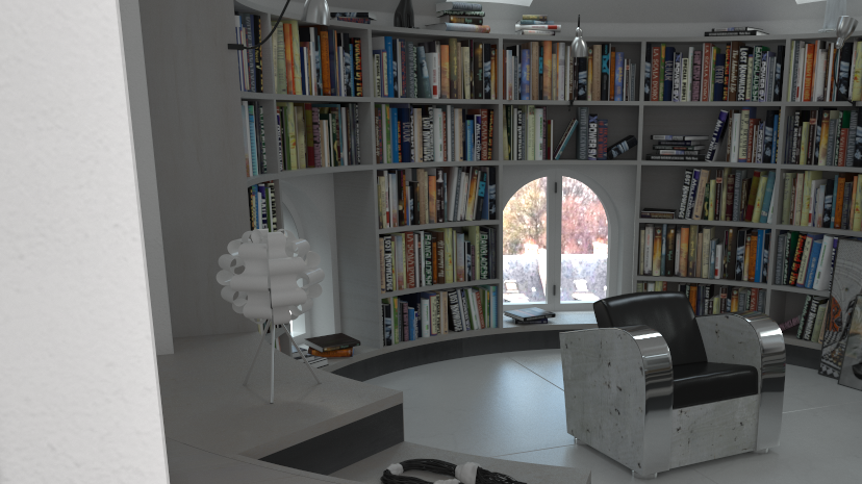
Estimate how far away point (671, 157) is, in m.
6.221
